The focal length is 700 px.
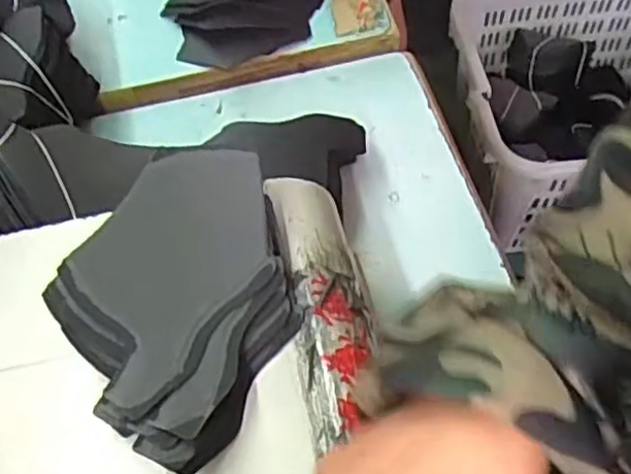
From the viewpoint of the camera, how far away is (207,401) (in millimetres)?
343

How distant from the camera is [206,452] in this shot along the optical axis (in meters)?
0.348

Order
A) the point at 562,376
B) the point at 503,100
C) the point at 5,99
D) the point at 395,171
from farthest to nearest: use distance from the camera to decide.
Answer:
1. the point at 503,100
2. the point at 395,171
3. the point at 5,99
4. the point at 562,376

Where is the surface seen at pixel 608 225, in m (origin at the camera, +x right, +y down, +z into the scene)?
(0.127, -0.005, 0.307)

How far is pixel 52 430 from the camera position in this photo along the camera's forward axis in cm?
36.8

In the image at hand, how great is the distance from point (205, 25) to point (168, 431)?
1.487 ft

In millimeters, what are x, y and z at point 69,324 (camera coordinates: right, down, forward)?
(-131, 46, 377)

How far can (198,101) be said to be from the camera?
0.664 metres

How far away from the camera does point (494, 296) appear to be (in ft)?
0.934

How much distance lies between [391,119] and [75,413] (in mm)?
390

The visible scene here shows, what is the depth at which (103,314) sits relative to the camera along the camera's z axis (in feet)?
1.226

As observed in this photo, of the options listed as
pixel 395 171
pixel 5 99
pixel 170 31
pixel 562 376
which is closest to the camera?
pixel 562 376

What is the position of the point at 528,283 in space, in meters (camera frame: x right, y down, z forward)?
(0.081, 0.018, 0.270)

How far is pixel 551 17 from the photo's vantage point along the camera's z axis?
4.907 ft

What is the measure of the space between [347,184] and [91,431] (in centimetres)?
31.8

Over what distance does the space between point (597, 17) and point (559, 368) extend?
1.469m

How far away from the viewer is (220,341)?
14.35 inches

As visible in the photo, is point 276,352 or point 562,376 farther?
point 276,352

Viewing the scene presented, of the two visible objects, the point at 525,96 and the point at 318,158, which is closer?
the point at 318,158

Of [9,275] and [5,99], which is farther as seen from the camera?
[5,99]

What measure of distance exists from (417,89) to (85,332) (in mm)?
407

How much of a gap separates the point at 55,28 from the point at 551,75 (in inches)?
45.65

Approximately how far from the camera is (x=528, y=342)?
0.260m
